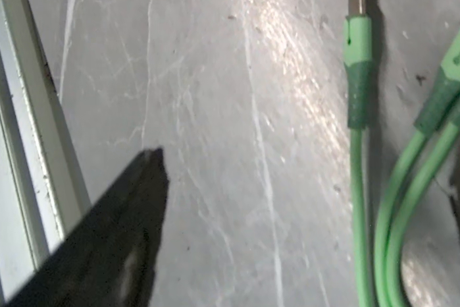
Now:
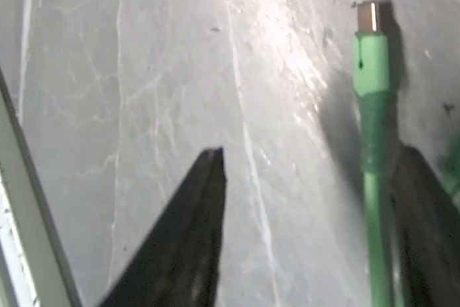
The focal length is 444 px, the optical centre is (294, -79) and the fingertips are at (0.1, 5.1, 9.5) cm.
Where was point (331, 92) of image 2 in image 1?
[326, 67]
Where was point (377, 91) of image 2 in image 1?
[361, 61]
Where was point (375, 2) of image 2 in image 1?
out of view
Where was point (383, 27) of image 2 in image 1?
[368, 11]
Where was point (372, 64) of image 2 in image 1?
[358, 40]
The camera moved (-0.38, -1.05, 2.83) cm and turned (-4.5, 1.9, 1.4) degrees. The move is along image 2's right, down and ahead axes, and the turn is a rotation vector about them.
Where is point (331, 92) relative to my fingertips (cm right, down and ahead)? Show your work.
Match in image 1: (326, 67)
Lens distortion: small
With the camera's turn undone = (326, 67) rotated by (4.5, -1.9, -1.4) degrees = (314, 28)
Shift in y = 28 − 92 = -64 px
Pixels from centre = 28 − (-79) = 107 px
Depth = (focal length × move down − pixels from centre × move ahead) / shift = (444 × (-1.05) − 107 × 2.83) / (-64) = (-466.2 − 302.81) / (-64) = -769.01 / (-64) = 12.0 cm
Right of the camera ≈ 1.0 cm
Down from the camera ≈ 4.3 cm
From the fingertips = (right, down, depth) − fingertips = (1.0, 4.3, 12.0) − (0.1, 5.1, 9.5) = (0.9, -0.8, 2.5) cm
Between the fingers? no
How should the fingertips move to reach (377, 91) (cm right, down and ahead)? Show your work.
Match in image 1: (361, 61)
Lens distortion: small
With the camera's turn undone = (361, 61) rotated by (4.5, -1.9, -1.4) degrees = (348, 22)
Shift in y = 22 − 91 = -69 px
Pixels from centre = 22 − (-79) = 101 px
Depth = (focal length × move down − pixels from centre × move ahead) / shift = (444 × (-1.05) − 101 × 2.83) / (-69) = (-466.2 − 285.83) / (-69) = -752.03 / (-69) = 10.9 cm
Right of the camera ≈ 2.0 cm
Down from the camera ≈ 3.9 cm
From the fingertips = (right, down, depth) − fingertips = (2.0, 3.9, 10.9) − (0.1, 5.1, 9.5) = (1.9, -1.2, 1.4) cm
Between the fingers? no
